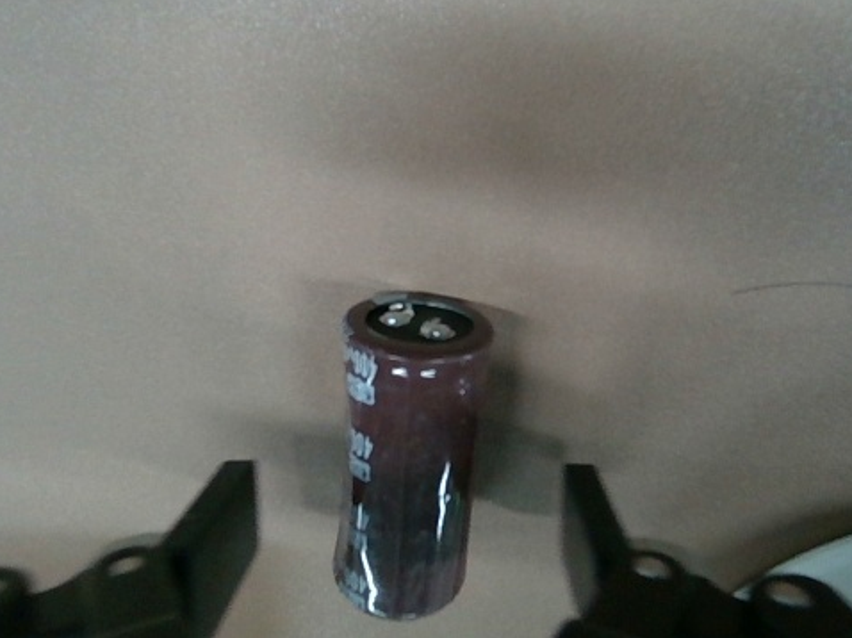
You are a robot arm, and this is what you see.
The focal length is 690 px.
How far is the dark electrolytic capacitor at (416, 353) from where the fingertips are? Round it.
6 cm, roughly.
